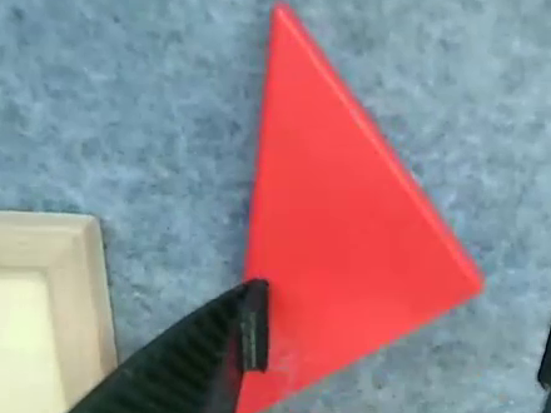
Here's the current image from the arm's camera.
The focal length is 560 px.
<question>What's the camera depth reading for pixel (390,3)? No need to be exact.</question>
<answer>11 cm</answer>
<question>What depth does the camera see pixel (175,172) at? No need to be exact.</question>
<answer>12 cm</answer>
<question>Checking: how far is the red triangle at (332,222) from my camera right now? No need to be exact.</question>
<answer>11 cm</answer>
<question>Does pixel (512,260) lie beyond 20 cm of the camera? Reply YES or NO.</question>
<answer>NO</answer>
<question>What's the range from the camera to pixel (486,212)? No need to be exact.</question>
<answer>12 cm</answer>
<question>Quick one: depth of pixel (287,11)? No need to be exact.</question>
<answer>11 cm</answer>
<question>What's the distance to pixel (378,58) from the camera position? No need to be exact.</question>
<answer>11 cm</answer>
